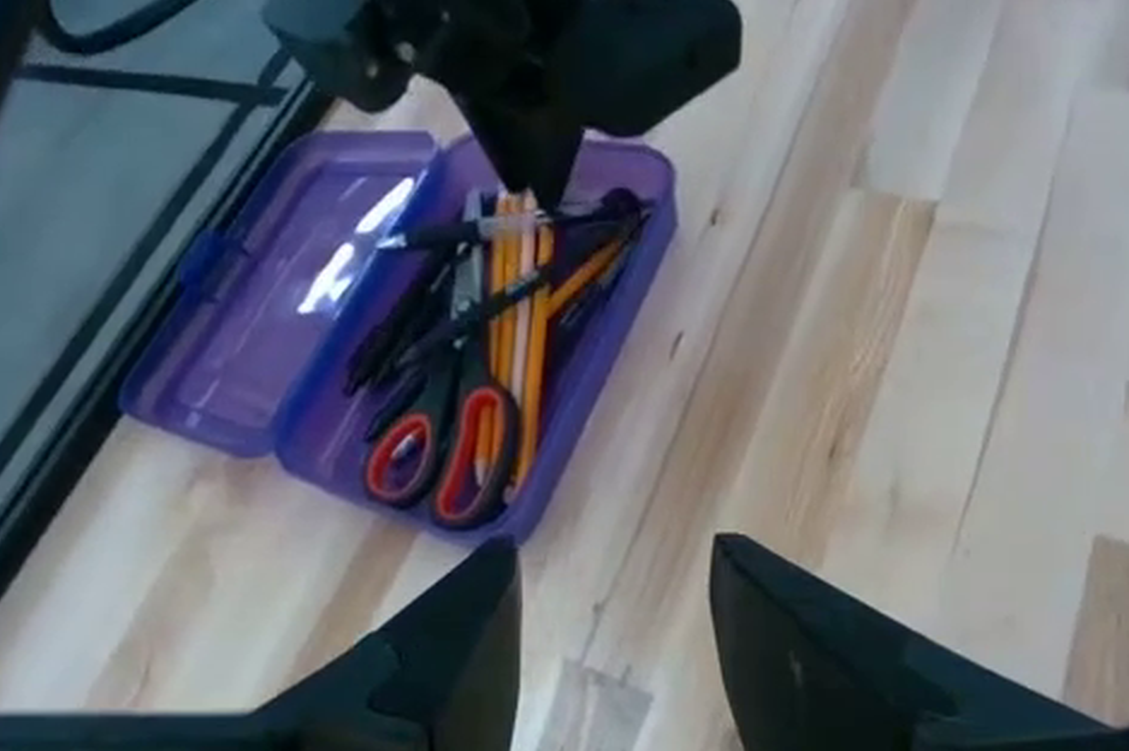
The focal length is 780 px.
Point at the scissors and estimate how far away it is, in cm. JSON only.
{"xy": [432, 429], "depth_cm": 36.2}
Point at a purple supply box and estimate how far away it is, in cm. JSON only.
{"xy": [292, 285], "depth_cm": 46.9}
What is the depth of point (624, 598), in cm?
32.6
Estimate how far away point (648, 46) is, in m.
0.237
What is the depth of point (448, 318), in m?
0.400
